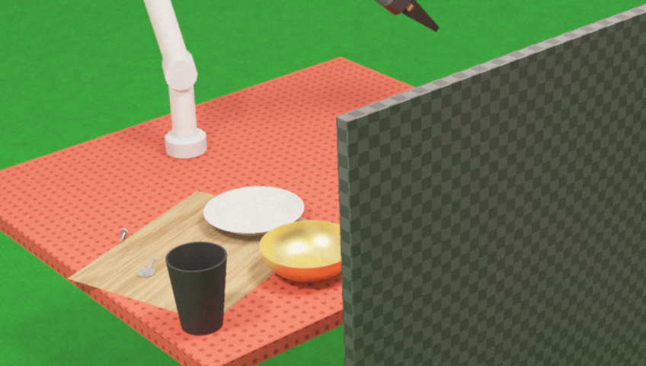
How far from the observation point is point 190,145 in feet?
8.442

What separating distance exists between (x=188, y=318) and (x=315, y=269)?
0.689 feet

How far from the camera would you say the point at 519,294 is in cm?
181.2

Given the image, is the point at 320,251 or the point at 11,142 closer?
the point at 320,251

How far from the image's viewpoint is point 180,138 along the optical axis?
2.583 meters

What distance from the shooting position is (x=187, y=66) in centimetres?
251.3

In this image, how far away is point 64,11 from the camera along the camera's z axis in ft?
17.218

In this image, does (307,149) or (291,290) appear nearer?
(291,290)

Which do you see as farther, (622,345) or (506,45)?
(506,45)

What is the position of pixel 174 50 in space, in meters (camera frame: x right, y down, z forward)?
(-0.263, -0.233, 2.505)

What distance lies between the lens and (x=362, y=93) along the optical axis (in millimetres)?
2834

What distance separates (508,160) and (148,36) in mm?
3413

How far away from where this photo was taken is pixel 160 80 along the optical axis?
15.125ft

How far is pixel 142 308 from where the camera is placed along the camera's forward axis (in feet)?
6.972

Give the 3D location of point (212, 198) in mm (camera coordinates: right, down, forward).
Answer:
(-185, 26, 2389)

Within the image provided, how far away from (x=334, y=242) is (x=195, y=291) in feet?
1.028

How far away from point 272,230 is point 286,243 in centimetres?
3.5
